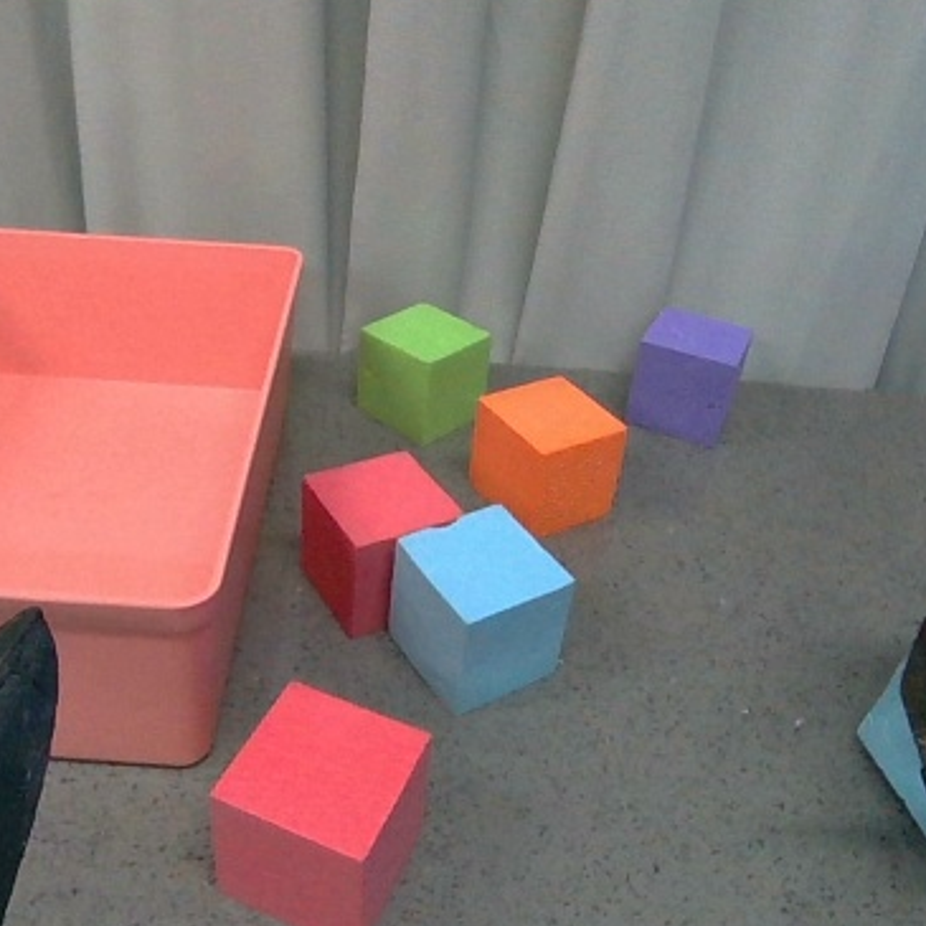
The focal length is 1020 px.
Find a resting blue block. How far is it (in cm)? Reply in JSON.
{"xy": [478, 594], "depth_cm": 43.0}
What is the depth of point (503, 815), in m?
0.409
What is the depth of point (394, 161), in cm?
64.9
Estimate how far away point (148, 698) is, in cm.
38.6
